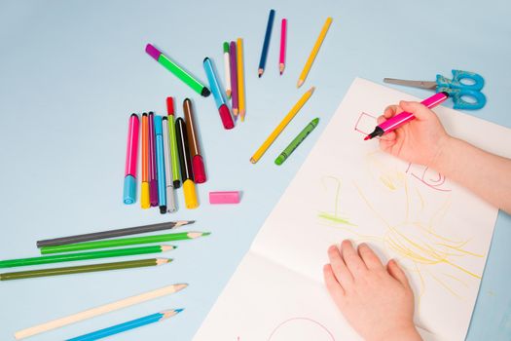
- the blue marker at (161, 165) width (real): 10 millimetres
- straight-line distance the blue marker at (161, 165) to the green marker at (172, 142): 34 millimetres
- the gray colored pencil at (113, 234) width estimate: 7 millimetres
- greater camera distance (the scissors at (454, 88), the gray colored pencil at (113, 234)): the scissors
